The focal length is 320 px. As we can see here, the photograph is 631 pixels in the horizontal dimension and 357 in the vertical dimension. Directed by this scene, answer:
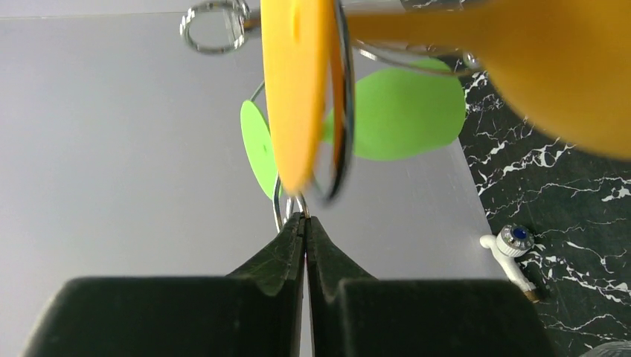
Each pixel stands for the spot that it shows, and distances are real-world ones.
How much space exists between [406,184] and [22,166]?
55.2 cm

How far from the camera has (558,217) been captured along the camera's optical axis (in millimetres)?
377

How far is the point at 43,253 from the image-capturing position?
0.406 meters

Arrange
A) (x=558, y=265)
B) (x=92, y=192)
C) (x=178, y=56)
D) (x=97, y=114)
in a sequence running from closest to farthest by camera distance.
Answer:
1. (x=558, y=265)
2. (x=92, y=192)
3. (x=97, y=114)
4. (x=178, y=56)

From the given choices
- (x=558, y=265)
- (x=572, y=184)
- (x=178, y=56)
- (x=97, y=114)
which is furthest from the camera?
(x=178, y=56)

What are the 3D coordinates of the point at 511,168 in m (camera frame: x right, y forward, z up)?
(0.276, 0.435, 0.018)

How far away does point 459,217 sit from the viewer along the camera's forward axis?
0.502 m

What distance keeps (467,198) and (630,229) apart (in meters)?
0.214

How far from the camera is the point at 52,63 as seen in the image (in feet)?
1.567

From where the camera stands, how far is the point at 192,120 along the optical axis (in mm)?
494

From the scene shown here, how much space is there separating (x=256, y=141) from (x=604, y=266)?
38.2cm

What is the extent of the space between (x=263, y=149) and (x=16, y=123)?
436 millimetres

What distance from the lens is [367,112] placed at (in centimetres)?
23.5

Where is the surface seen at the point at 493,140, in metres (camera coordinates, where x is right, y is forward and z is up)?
(0.265, 0.459, 0.058)

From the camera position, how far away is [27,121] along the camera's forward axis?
1.480 feet

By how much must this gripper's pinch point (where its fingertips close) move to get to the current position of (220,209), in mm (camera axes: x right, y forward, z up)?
(-126, 313, -22)

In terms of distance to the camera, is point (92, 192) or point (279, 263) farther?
point (92, 192)

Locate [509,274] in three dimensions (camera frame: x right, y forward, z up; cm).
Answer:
(27.5, 43.8, -12.9)

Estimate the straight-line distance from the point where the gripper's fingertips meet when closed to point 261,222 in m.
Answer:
0.326

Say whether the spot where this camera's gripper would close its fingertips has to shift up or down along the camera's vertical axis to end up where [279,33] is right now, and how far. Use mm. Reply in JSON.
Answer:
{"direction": "up", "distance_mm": 64}

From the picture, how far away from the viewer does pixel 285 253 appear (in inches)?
3.74

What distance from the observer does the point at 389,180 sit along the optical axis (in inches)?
20.08

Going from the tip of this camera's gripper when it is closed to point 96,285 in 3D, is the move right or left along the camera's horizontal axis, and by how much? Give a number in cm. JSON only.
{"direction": "left", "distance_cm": 2.0}

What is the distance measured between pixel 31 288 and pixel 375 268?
1.458 ft

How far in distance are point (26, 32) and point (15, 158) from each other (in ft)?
0.661

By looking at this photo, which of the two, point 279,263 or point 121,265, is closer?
point 279,263

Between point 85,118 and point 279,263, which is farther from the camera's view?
point 85,118
